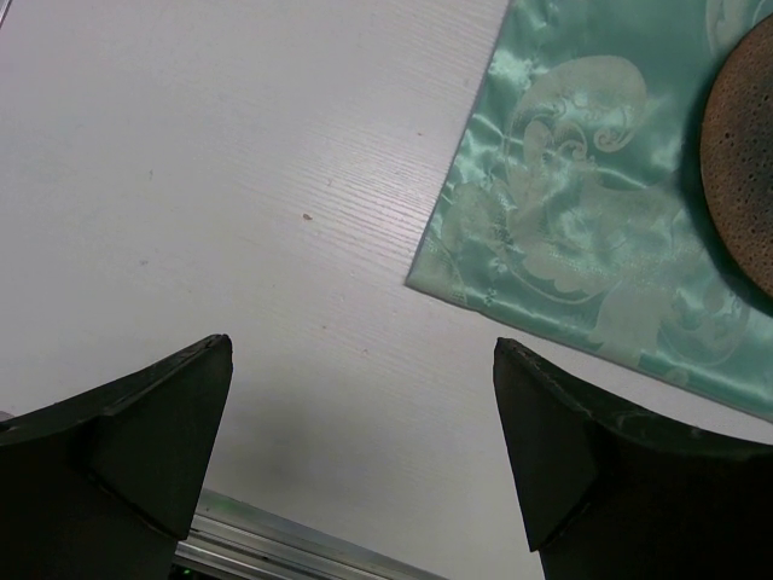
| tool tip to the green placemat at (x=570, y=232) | 10 inches |
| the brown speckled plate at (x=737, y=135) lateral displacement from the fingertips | right 11 inches |
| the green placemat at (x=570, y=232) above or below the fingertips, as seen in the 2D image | above |
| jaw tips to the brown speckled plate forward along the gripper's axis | 9 inches |
